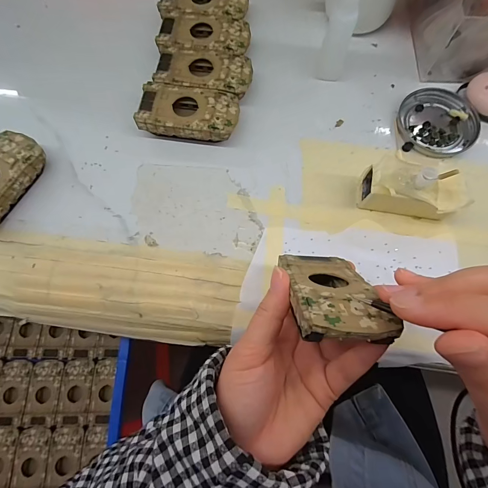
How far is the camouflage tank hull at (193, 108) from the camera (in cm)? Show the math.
Edges: (138, 108), (238, 120)
Actual size ≈ 10.2 cm
Size in pixels = √((238 - 138)² + (120 - 108)²) = 101 px
Focal length ≈ 300 px
Distance from the camera = focal length × actual size / size in pixels = 300 × 10.2 / 101 = 30.3 cm
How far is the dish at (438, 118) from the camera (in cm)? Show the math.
Edges: (395, 122), (480, 122)
Actual size ≈ 8.8 cm
Size in pixels = 480 - 395 = 85 px
Distance from the camera = focal length × actual size / size in pixels = 300 × 8.8 / 85 = 31.1 cm
